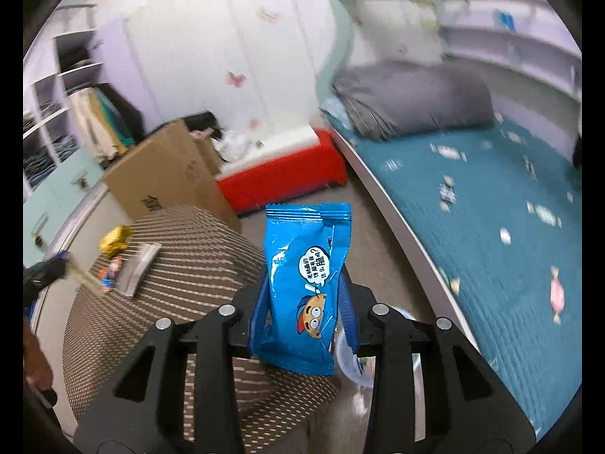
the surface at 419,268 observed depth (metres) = 0.55
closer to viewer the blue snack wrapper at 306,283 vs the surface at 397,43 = blue snack wrapper at 306,283
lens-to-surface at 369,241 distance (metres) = 1.07
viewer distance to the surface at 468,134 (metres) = 0.81
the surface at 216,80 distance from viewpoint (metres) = 1.16
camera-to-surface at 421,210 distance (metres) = 0.58
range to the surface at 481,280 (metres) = 0.35
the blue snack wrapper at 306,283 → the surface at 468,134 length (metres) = 1.18
